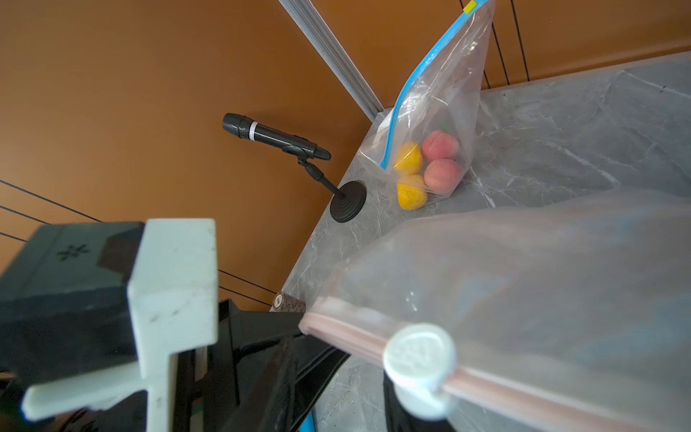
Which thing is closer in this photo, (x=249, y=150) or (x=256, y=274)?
(x=249, y=150)

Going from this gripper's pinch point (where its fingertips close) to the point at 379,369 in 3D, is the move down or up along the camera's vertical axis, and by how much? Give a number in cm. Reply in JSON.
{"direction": "down", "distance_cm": 18.9}

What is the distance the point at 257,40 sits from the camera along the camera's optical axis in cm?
57.2

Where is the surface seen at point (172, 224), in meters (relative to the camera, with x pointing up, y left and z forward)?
(-0.004, 0.052, 0.077)

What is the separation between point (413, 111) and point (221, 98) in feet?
1.416

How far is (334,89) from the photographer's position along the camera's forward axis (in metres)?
0.715

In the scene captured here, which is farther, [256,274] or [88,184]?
[256,274]

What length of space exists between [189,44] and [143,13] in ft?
0.253

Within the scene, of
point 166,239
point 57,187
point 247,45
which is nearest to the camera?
point 166,239

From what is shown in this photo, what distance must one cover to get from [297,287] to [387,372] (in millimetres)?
580

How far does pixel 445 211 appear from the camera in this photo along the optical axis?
449 mm

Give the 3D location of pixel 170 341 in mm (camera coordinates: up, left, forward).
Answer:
(-33, 45, 65)

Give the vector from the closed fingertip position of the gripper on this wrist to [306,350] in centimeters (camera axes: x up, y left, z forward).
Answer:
(-1.5, 1.6, 2.7)

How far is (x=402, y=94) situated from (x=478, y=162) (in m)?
0.205

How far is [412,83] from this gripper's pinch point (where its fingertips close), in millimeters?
365

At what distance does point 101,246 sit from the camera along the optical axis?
0.062 m

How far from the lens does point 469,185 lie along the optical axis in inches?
17.43

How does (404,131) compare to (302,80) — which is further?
(302,80)

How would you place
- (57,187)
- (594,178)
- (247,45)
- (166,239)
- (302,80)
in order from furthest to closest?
1. (302,80)
2. (247,45)
3. (57,187)
4. (594,178)
5. (166,239)

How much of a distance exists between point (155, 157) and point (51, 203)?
172 mm

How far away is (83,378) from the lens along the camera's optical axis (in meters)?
0.061

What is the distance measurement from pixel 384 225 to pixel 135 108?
538 millimetres

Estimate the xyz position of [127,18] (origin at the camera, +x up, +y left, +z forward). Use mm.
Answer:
(327, 383, 439)

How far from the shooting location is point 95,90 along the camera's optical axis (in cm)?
42.9

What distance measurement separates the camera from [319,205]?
29.11 inches

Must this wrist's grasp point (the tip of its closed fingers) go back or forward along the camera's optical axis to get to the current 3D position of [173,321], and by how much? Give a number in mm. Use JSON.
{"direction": "back", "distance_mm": 32}

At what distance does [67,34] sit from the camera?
0.401m
